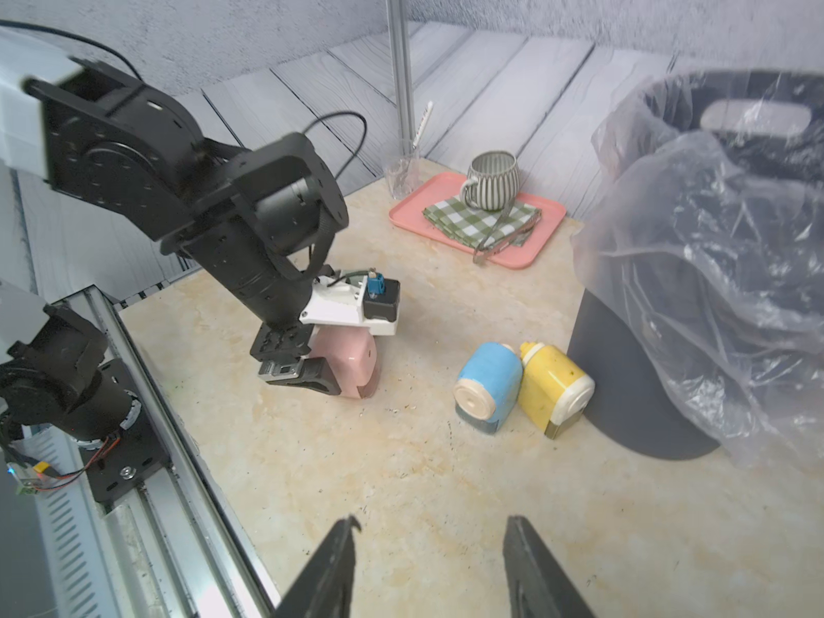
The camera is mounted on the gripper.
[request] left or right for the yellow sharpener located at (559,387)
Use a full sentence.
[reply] Aligning the TCP with the yellow sharpener located at (559,387) requires a shift to the right.
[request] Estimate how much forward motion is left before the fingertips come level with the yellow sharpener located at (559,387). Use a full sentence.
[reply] The yellow sharpener located at (559,387) lies ahead of the gripper tips, along the gripper axis, by 23.1 centimetres.
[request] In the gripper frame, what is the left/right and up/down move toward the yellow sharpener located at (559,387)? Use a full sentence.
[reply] To center the yellow sharpener located at (559,387) on the tool axis, the gripper moves 12.5 centimetres to the right and 12.1 centimetres down.
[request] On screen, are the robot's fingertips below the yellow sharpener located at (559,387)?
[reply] Yes.
